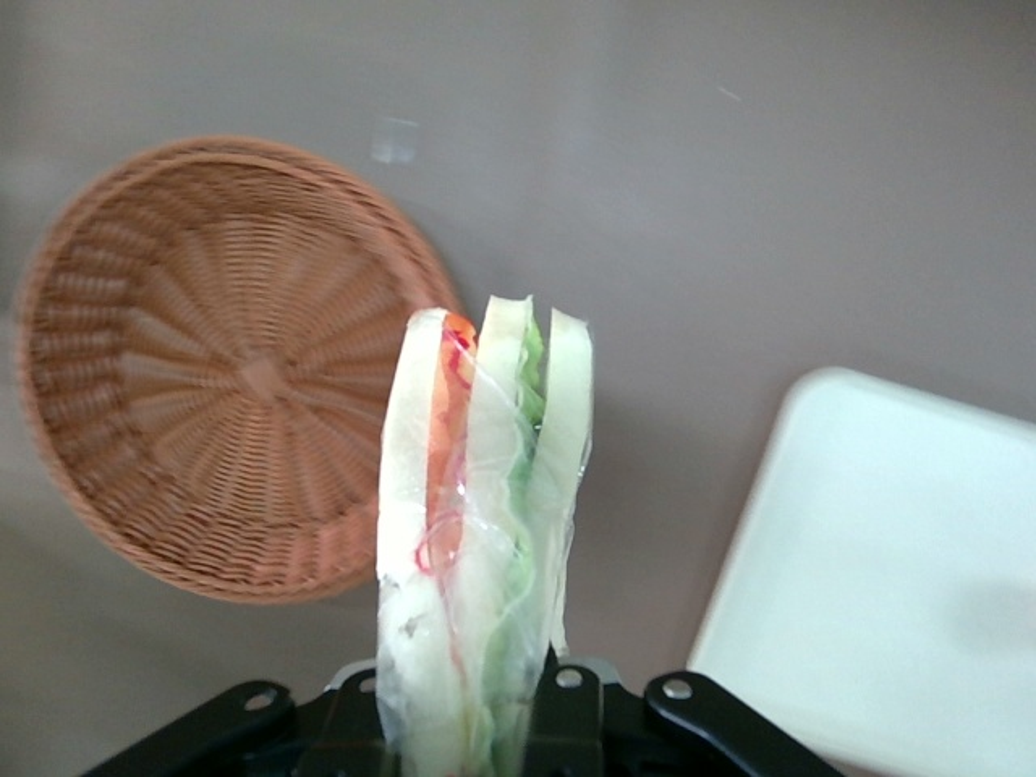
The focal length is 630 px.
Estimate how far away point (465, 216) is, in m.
0.420
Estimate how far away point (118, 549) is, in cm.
41.2
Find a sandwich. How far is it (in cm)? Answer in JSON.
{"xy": [478, 534], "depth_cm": 12.2}
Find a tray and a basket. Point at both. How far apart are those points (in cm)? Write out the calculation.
Tray: pixel (874, 551), depth ≈ 43.7 cm
Basket: pixel (211, 373), depth ≈ 43.4 cm
Offset across the image ≈ 47.9 cm
Depth offset = 43.7 - 43.4 = 0.3 cm
Straight-line distance = √(offset across the image² + depth offset²) = √(47.9² + 0.3²) = 47.9 cm
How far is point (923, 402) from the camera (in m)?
0.419
